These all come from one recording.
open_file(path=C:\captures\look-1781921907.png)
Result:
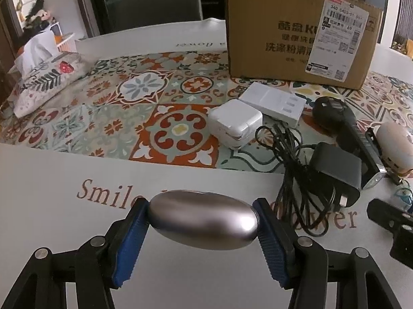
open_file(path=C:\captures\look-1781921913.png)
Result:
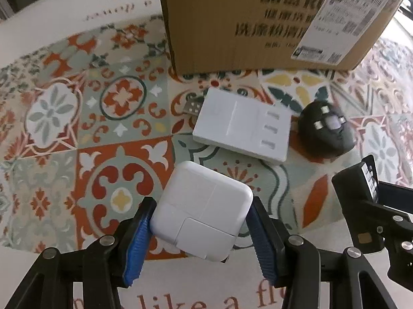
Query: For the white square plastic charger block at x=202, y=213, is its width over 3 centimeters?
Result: yep
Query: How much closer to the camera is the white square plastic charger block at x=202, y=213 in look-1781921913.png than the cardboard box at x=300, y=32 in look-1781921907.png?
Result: 12.0 centimeters
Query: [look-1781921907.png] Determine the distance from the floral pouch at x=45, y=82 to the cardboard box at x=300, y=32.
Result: approximately 46.2 centimeters
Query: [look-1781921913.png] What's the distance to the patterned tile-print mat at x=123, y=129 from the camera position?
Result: approximately 17.8 centimeters
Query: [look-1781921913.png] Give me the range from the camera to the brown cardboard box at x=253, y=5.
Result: approximately 12.1 centimeters
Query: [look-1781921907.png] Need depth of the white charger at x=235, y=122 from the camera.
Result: approximately 19.5 centimeters
